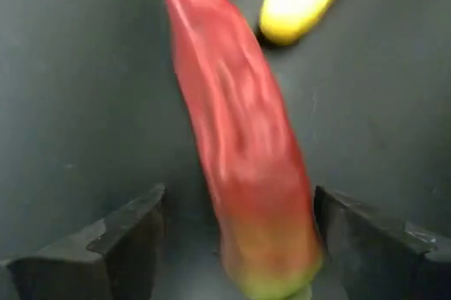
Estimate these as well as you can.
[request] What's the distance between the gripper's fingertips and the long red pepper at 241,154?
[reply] About 23 millimeters.
